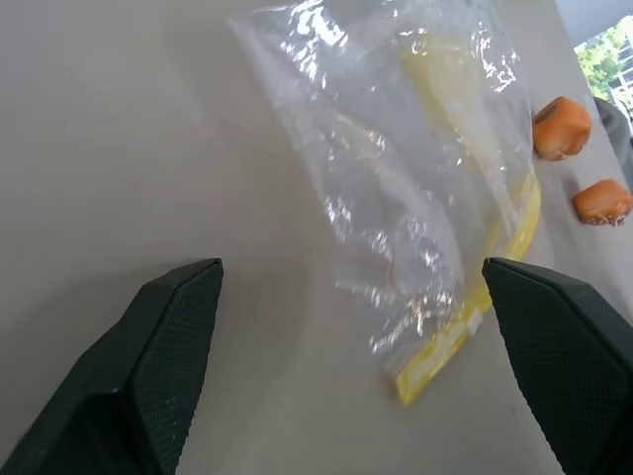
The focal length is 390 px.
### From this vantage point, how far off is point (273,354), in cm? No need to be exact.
10 centimetres

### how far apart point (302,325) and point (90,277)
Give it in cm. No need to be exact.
6 centimetres

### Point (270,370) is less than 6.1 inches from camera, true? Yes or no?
yes

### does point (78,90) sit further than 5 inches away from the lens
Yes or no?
no

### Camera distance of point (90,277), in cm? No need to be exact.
8 centimetres

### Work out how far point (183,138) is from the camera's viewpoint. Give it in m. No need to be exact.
0.10 metres

